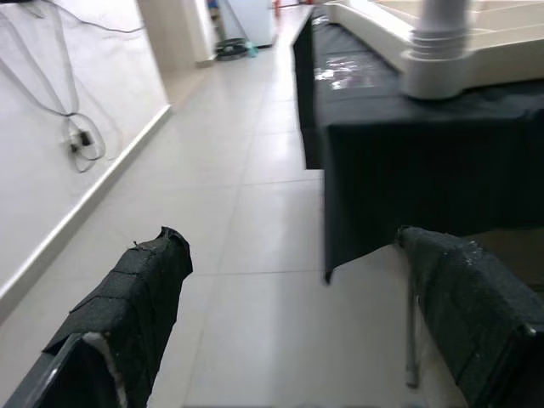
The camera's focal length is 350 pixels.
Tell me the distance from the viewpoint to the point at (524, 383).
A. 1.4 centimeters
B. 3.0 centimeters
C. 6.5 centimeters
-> C
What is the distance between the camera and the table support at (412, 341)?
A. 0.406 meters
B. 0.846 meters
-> B
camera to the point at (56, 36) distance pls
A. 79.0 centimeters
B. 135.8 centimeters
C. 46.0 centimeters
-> B
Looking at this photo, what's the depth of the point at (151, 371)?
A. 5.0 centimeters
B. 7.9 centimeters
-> B
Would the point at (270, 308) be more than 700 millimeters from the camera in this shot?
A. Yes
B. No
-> A
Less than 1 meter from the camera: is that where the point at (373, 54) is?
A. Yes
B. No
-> A
